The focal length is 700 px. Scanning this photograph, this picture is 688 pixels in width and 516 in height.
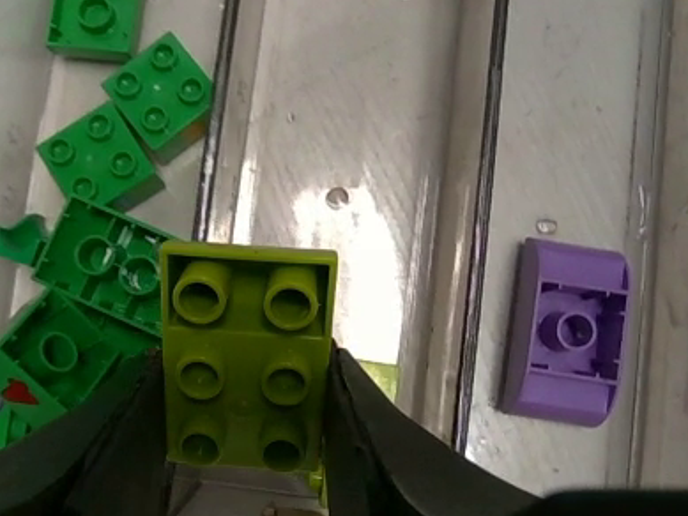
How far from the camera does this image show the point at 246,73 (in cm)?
25.1

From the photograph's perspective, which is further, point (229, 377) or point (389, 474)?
point (229, 377)

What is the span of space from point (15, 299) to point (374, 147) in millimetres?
145

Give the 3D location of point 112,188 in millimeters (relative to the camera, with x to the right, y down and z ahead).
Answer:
(-80, -24, 233)

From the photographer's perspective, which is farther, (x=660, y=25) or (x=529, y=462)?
(x=660, y=25)

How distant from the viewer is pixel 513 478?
0.252 metres

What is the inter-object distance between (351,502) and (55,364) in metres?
0.145

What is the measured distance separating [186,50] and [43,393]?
12.6 cm

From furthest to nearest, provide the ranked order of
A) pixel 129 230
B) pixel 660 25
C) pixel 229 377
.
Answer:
pixel 660 25 → pixel 129 230 → pixel 229 377

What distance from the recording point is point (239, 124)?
253 millimetres

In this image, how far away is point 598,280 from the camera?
9.47 inches

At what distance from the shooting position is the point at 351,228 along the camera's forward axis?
25.9 cm

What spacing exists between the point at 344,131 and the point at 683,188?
0.120 meters

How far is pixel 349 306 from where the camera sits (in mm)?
255

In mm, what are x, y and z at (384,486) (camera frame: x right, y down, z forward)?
(5, 26, 78)

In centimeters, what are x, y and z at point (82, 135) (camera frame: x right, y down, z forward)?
(-9.1, -4.3, 23.6)

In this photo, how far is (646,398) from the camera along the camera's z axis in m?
0.257

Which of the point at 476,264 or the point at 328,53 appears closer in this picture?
the point at 476,264

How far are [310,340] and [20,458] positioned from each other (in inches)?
2.45

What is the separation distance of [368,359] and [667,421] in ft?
0.341

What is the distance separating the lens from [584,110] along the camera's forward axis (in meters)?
0.272

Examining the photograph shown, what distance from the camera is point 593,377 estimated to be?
23.7cm

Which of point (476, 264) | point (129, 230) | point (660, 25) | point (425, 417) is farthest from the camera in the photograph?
point (660, 25)
